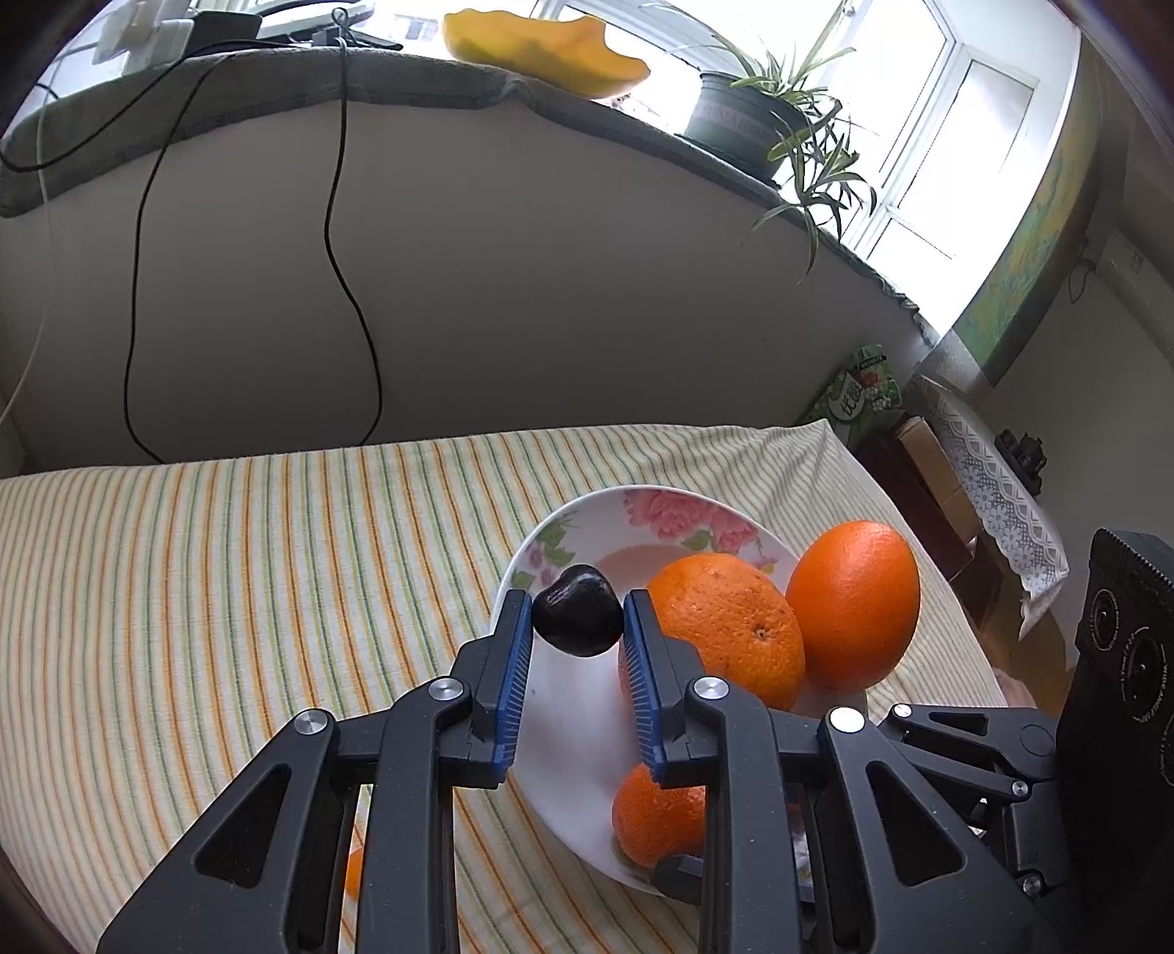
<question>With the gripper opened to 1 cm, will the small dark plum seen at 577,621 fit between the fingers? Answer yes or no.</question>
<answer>No.</answer>
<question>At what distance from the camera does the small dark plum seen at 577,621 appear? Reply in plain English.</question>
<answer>That's 11.5 cm.</answer>
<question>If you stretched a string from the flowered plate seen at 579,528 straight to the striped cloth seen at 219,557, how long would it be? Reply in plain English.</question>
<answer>Roughly 15.2 cm in a straight line.</answer>
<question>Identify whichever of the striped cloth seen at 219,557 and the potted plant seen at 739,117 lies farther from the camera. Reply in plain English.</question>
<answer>The potted plant is farther.</answer>
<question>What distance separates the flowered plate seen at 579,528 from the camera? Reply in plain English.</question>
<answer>That's 18.3 cm.</answer>
